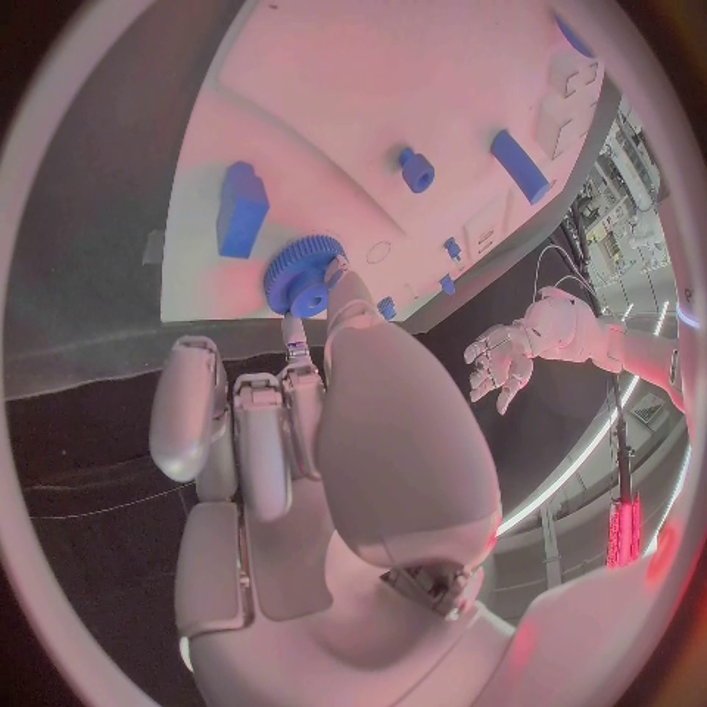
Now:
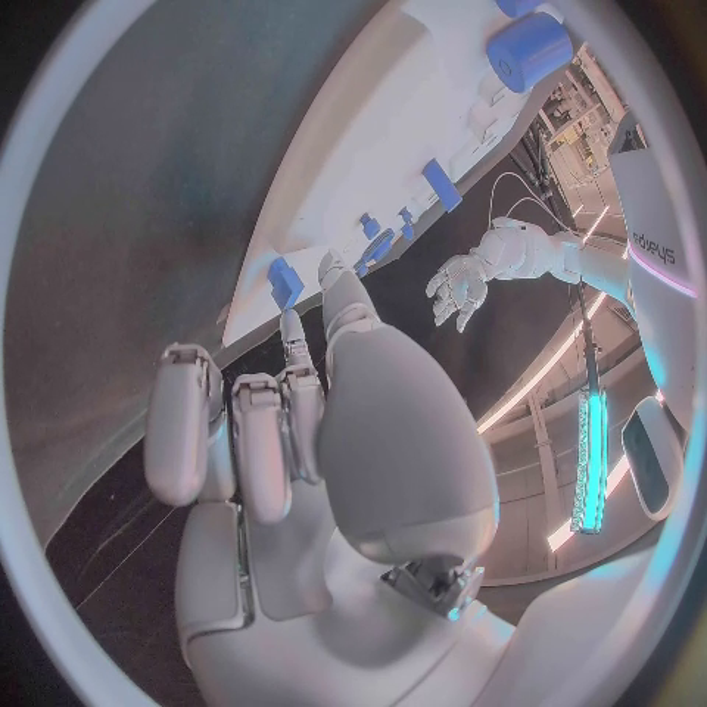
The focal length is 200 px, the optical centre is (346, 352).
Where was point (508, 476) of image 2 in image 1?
[510, 591]
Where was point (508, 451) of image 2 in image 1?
[513, 564]
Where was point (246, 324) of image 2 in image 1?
[213, 295]
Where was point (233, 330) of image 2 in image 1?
[189, 289]
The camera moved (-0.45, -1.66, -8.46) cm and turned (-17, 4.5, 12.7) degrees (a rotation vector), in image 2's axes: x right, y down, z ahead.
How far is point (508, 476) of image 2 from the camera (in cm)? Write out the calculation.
Same point in image 1: (510, 591)
Lens distortion: too large to triangulate
Depth by eye: about 185.1 cm
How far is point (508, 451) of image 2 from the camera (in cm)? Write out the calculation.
Same point in image 1: (513, 564)
Lens distortion: too large to triangulate
Depth by eye: about 197.0 cm
